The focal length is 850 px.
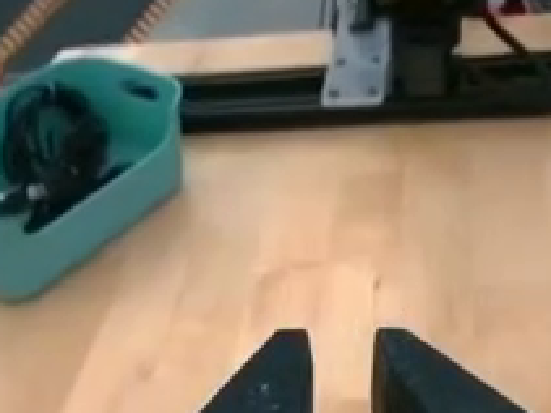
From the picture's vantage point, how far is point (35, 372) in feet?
1.689

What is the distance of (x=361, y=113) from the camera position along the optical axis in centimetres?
68.1

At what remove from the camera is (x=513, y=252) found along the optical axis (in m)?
0.538

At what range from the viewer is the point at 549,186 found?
0.587 meters

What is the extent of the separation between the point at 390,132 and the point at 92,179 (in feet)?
0.769

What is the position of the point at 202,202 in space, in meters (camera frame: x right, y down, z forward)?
(-0.055, -0.003, 0.633)

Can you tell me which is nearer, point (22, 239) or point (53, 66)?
point (22, 239)

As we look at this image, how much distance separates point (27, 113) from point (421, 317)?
1.139 feet

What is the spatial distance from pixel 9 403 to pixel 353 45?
427 mm

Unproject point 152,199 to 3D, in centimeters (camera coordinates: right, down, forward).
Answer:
(-9.1, -0.4, 62.5)

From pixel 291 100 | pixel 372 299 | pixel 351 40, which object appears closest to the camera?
pixel 372 299

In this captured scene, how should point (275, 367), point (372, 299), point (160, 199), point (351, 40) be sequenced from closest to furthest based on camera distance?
point (275, 367), point (372, 299), point (160, 199), point (351, 40)

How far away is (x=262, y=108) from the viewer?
27.50 inches

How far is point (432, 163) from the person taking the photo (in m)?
0.629

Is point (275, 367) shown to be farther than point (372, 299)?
No

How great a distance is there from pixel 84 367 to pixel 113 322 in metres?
0.040

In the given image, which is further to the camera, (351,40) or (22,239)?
(351,40)

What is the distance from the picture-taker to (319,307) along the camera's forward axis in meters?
0.525

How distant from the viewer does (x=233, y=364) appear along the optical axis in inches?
19.55

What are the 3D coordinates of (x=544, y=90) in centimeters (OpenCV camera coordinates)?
(20.4, -8.8, 65.0)

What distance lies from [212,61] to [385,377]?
73.4 cm

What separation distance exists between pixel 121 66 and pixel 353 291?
0.272m

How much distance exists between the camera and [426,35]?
64.6 cm
